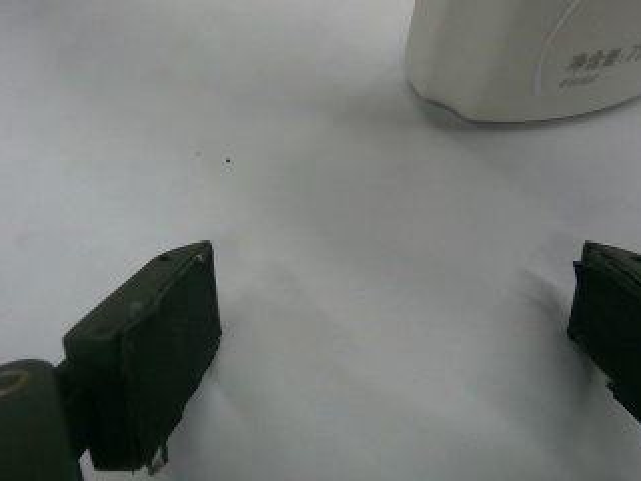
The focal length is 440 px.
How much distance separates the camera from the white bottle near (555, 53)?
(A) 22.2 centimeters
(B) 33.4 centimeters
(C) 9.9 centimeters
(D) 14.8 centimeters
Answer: (C)
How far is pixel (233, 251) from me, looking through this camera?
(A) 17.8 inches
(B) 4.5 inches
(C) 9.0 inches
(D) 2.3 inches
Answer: (B)
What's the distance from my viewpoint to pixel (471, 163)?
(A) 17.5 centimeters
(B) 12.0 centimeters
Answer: (B)
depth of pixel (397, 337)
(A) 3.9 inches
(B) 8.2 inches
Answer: (A)
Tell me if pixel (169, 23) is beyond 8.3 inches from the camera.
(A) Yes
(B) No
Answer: (B)
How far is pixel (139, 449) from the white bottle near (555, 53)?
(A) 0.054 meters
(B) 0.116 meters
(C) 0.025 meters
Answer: (B)
